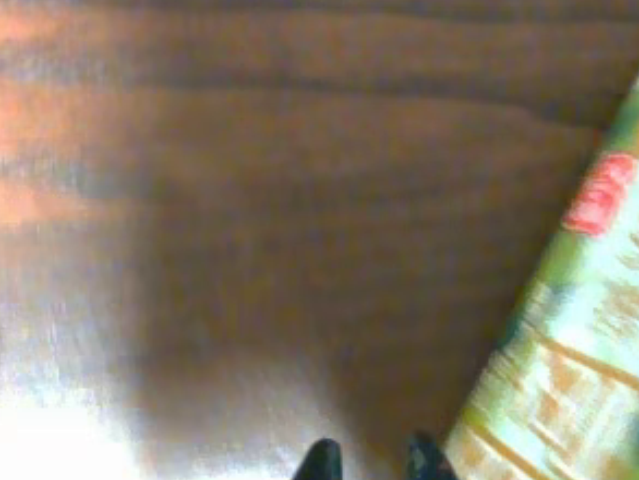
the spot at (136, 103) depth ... 12.7 centimetres.
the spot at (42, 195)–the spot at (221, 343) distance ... 4.1 centimetres.
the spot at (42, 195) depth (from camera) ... 12.6 centimetres.
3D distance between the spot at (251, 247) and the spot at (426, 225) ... 3.2 centimetres.
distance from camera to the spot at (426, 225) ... 13.0 centimetres.
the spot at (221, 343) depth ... 12.8 centimetres.
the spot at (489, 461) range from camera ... 11.3 centimetres.
